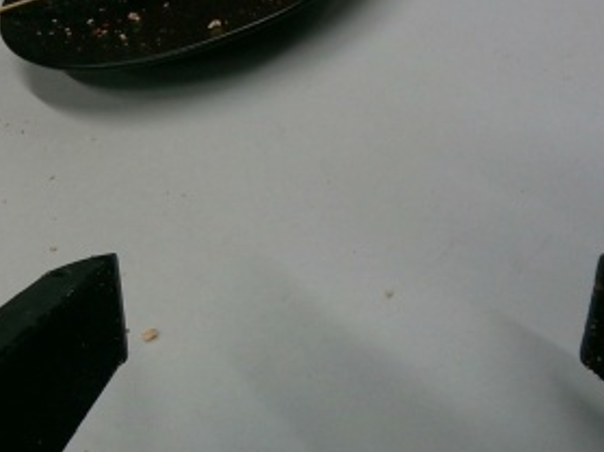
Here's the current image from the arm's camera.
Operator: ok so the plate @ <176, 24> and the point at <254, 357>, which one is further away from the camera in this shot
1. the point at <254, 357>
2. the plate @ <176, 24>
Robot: 2. the plate @ <176, 24>
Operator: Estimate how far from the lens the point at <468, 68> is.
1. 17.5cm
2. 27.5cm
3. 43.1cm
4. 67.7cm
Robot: 1. 17.5cm
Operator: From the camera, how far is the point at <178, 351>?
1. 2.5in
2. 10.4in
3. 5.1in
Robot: 3. 5.1in
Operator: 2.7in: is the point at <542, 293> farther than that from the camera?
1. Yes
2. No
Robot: 1. Yes
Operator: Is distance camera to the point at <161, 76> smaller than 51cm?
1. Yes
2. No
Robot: 1. Yes
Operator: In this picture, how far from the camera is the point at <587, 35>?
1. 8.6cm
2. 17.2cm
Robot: 2. 17.2cm
